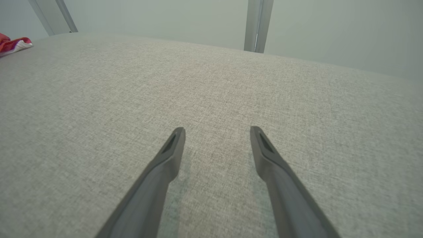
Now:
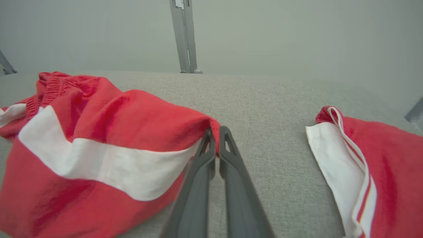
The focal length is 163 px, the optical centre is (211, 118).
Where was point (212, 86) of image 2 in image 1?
[320, 76]
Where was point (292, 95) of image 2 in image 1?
out of view
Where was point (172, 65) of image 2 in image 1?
[235, 45]
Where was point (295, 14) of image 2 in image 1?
out of view
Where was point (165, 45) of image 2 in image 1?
[232, 20]
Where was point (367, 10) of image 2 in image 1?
out of view
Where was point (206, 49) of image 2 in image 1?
[283, 30]
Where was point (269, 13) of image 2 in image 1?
out of view
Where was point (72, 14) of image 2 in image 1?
out of view
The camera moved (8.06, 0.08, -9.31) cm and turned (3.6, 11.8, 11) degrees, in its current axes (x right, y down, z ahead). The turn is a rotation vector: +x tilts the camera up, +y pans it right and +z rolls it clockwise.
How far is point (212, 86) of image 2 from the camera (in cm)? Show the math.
In image 1: (320, 76)
Lens distortion: small
With the camera's turn undone = (320, 76) rotated by (-3.6, -11.8, -11) degrees = (268, 76)
Parallax in x = 268 − 212 = 56 px
Pixels from centre = 268 − 211 = 57 px
Depth = (focal length × move right − pixels from centre × move ahead) ÷ parallax = (163 × 8.06 − 57 × (-9.31)) ÷ 56 = (1313.78 − (-530.67)) ÷ 56 = 1844.45 ÷ 56 = 32.9 cm
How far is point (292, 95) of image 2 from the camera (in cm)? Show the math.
In image 1: out of view, so can't triangulate
Depth by eye ≈ 29.9 cm
